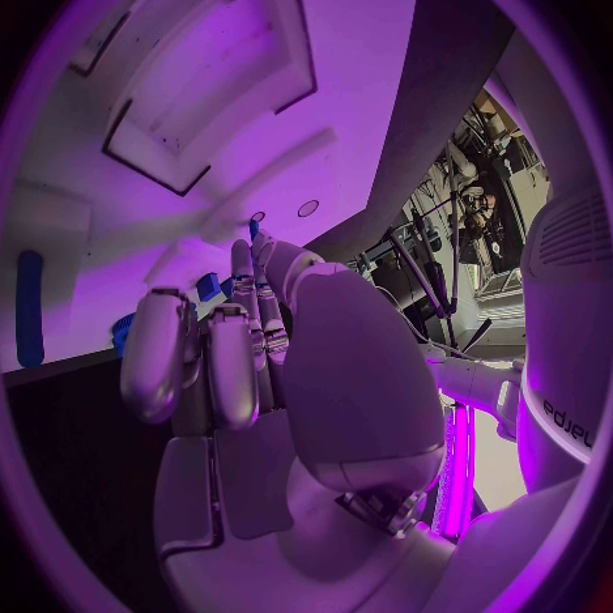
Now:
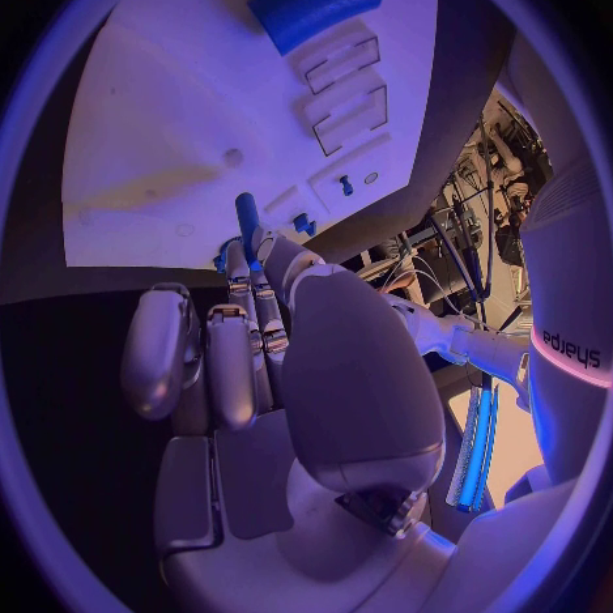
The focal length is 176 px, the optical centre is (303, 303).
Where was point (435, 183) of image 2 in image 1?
[398, 202]
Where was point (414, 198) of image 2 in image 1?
[373, 220]
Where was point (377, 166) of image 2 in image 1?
[319, 193]
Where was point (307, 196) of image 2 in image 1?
[209, 252]
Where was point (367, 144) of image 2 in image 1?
[294, 156]
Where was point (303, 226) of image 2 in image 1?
[213, 292]
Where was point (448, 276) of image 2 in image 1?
[408, 287]
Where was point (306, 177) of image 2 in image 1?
[193, 228]
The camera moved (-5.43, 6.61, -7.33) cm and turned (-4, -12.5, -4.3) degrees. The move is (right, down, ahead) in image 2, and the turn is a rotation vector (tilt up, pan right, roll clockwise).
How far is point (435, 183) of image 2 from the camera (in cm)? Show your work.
Match in image 1: (398, 202)
Lens distortion: too large to triangulate
Depth ~ 30.9 cm
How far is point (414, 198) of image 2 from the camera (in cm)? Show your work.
Match in image 1: (373, 220)
Lens distortion: too large to triangulate
Depth ~ 35.5 cm
